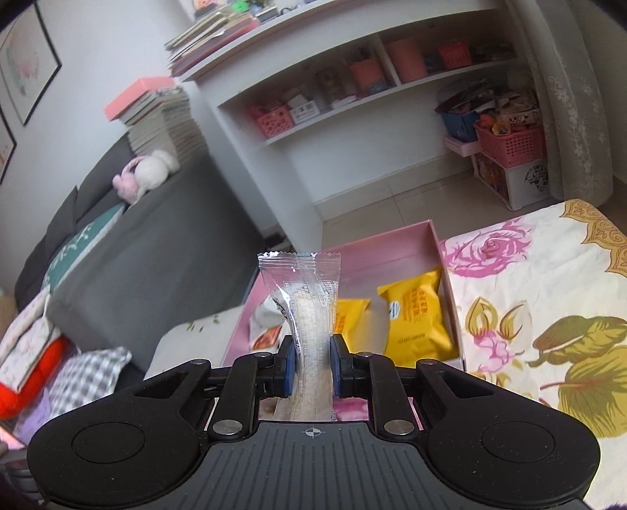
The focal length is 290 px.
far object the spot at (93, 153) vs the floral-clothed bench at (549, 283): The spot at (93, 153).
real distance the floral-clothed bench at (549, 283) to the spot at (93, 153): 1.603 m.
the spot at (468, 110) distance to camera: 0.762 m.
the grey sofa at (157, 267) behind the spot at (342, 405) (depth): 0.415 m.
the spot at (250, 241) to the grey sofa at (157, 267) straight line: 0.519 m.
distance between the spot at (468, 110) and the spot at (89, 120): 1.579 m.
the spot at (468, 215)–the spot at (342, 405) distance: 0.862 m.
